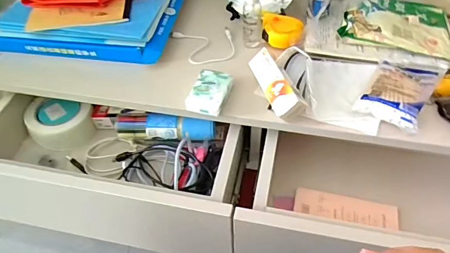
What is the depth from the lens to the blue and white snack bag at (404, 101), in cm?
60.0
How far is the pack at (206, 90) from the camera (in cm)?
61.2
